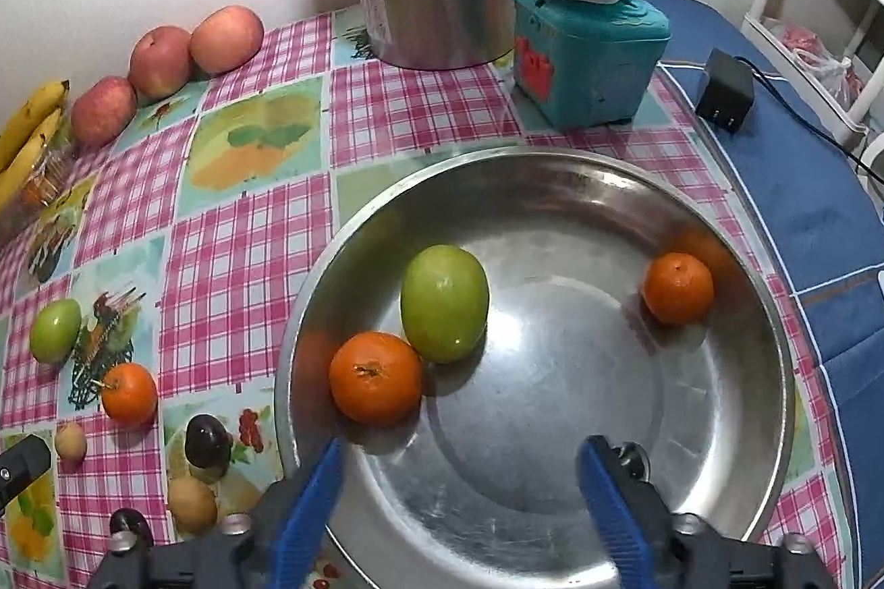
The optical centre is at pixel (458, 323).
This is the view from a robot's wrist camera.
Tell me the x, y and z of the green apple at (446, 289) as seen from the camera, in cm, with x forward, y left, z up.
(16.8, 0.5, 1.8)
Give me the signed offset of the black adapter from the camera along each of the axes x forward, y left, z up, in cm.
(21.3, -19.5, 17.6)
